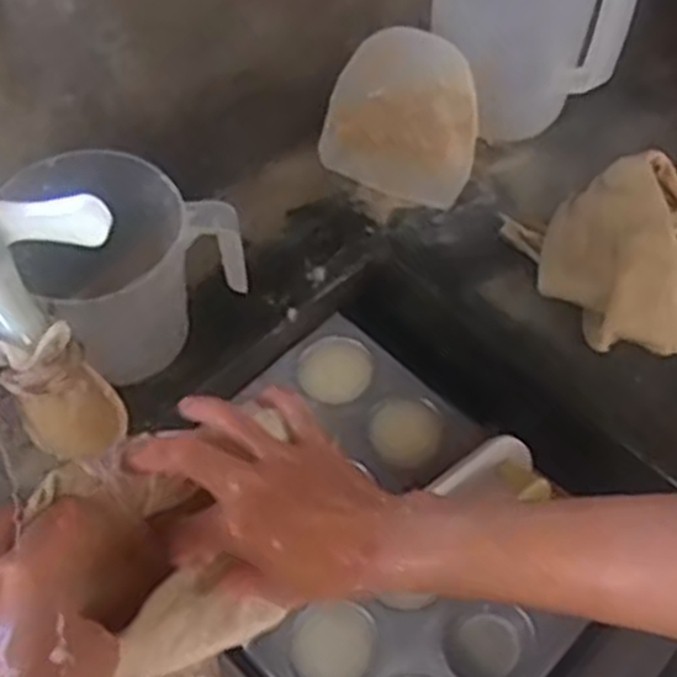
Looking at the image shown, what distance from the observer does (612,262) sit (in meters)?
0.70

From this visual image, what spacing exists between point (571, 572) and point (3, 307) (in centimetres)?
25.8

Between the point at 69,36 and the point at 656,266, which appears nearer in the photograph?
the point at 69,36

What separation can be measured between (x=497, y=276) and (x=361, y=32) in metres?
0.25

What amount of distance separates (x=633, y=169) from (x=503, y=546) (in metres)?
0.43

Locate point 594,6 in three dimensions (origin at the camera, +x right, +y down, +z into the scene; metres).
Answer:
(0.201, -0.260, 0.688)

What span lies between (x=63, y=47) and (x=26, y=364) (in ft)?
1.10

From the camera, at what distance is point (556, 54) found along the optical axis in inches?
29.12

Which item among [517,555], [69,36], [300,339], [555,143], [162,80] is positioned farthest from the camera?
[555,143]

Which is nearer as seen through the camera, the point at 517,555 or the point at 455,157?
the point at 517,555

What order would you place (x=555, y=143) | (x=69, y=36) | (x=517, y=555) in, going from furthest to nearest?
1. (x=555, y=143)
2. (x=69, y=36)
3. (x=517, y=555)

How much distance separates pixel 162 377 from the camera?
71.3cm

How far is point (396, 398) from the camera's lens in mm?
731

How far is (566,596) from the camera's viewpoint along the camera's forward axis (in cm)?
39.7

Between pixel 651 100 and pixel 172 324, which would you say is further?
pixel 651 100

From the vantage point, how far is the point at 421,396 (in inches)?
28.86

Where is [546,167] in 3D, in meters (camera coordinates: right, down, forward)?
(0.193, -0.159, 0.817)

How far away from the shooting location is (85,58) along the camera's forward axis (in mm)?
614

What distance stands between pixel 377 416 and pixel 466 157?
24.8cm

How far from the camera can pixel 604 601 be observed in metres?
0.39

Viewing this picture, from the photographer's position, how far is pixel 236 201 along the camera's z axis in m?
0.81

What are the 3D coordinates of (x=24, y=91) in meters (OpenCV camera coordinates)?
(-0.201, -0.159, 0.598)

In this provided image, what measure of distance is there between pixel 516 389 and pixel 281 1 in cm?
35.9
